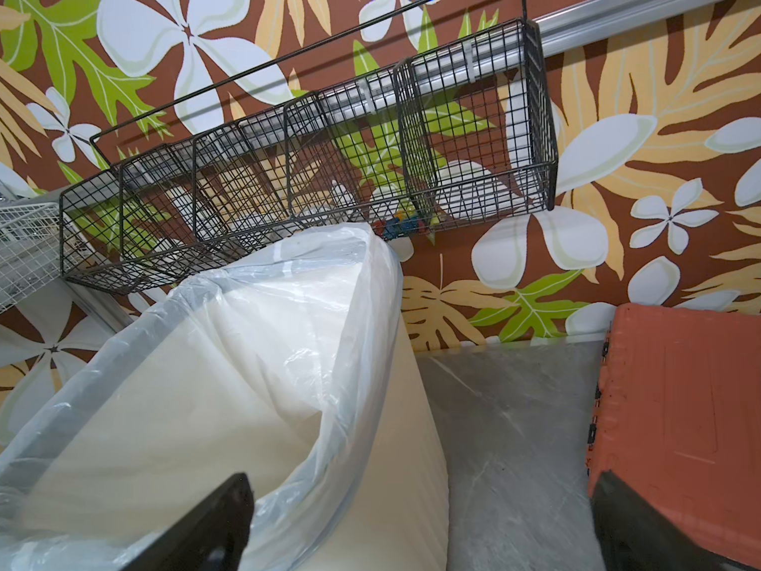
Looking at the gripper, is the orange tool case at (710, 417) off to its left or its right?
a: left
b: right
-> b
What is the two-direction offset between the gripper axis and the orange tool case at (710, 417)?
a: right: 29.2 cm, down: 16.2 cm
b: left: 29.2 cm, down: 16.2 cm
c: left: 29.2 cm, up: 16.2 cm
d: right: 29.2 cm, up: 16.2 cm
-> a
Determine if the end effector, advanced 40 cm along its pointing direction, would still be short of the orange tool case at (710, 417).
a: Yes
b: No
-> b
